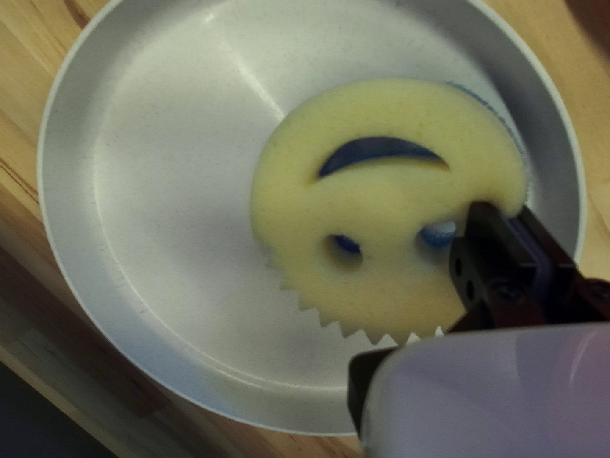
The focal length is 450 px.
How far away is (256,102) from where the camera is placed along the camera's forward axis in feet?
0.674

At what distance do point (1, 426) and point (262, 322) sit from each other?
28.8 centimetres

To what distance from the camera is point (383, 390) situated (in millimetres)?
72

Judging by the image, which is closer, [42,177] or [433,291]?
[433,291]

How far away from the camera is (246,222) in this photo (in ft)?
0.766

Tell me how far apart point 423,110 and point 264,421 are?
208 mm

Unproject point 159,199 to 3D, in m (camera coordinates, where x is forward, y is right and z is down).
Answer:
(0.234, -0.075, -0.015)

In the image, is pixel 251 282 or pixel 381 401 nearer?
pixel 381 401

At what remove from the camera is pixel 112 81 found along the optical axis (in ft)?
0.680

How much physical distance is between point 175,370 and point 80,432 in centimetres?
16.6

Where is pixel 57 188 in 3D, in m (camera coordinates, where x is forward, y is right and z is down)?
(0.220, -0.120, -0.019)

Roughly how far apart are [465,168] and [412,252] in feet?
0.116

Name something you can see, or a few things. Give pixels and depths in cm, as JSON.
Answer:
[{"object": "pale plate", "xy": [154, 211], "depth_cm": 23.8}, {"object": "yellow sponge", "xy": [384, 199], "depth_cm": 15.5}]

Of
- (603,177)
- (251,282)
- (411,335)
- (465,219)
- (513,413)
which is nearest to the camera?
(513,413)

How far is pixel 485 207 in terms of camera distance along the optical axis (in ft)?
0.465

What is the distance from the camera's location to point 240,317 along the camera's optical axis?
262mm

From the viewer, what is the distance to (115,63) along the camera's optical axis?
0.660 feet

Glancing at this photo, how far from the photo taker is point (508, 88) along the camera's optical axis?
0.598 ft
